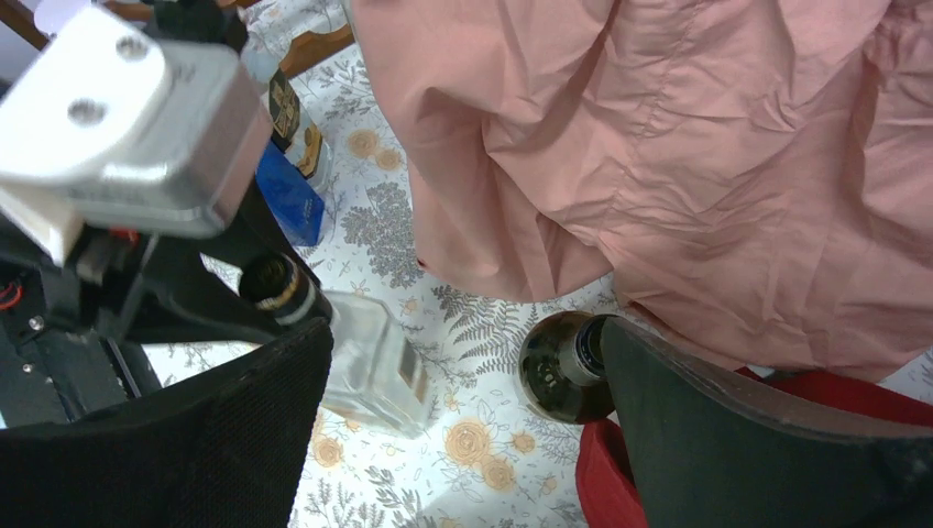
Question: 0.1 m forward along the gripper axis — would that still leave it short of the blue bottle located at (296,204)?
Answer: yes

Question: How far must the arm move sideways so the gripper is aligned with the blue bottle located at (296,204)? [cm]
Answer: left by 18.0

